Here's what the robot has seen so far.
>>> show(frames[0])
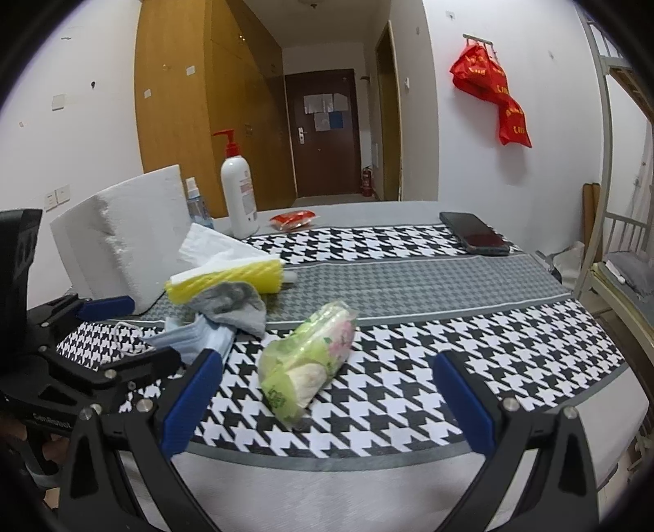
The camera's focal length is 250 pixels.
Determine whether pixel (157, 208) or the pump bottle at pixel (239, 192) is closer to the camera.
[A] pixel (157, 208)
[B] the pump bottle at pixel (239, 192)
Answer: A
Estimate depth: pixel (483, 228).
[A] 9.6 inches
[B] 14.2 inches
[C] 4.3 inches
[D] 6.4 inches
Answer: B
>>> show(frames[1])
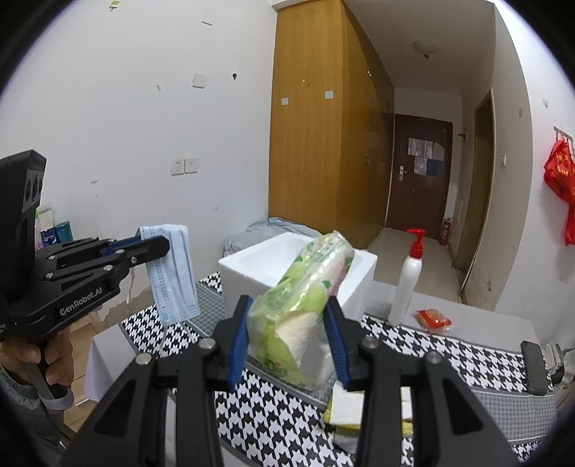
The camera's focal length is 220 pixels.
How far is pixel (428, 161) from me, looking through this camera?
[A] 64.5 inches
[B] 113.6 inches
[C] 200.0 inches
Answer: B
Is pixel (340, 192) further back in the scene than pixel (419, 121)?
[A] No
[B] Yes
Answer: A
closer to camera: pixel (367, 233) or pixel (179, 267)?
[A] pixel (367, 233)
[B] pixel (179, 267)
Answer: B
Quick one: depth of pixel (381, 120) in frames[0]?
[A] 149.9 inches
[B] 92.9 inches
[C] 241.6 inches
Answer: B
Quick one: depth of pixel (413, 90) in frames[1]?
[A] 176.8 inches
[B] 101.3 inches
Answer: B
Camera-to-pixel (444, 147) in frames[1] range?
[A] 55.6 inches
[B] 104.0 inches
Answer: B
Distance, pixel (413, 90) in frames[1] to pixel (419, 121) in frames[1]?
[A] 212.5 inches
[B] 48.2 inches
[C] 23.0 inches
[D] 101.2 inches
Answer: C
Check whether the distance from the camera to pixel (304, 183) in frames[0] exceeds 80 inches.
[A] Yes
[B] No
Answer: A
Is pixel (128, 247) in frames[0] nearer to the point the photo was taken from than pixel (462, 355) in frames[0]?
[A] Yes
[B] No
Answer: B
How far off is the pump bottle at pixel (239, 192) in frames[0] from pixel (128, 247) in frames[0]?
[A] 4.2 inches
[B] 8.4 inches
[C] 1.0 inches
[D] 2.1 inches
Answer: B
